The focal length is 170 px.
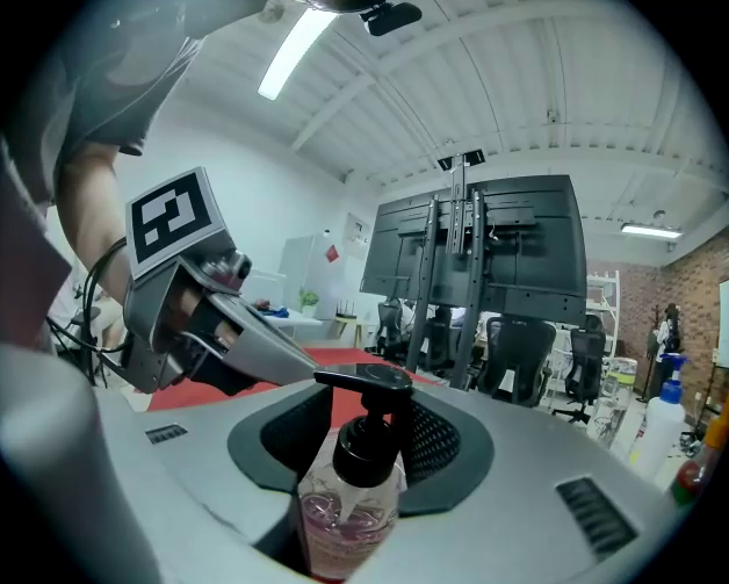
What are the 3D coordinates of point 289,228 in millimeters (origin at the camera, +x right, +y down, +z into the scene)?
(-939, -805, 2041)

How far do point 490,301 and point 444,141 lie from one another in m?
2.23

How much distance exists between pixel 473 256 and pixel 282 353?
0.74 m

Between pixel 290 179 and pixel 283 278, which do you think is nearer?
pixel 283 278

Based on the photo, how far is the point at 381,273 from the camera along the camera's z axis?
3.689 feet

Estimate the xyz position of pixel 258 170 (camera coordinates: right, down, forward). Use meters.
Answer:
(-1.279, -1.480, 1.683)

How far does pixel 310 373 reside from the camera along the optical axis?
12.7cm

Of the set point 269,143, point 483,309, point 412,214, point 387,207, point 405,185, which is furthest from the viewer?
point 405,185

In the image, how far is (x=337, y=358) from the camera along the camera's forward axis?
1.815ft

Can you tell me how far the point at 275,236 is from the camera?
193.7cm

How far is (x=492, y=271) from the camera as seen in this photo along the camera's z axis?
0.67 meters

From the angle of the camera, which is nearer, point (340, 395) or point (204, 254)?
point (204, 254)

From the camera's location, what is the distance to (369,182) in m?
2.74

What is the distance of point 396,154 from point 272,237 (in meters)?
2.03

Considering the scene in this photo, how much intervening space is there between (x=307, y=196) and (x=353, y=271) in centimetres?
124.9

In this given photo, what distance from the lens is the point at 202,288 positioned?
0.09 meters

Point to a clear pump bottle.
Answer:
(348, 507)

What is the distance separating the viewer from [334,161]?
2.37 m
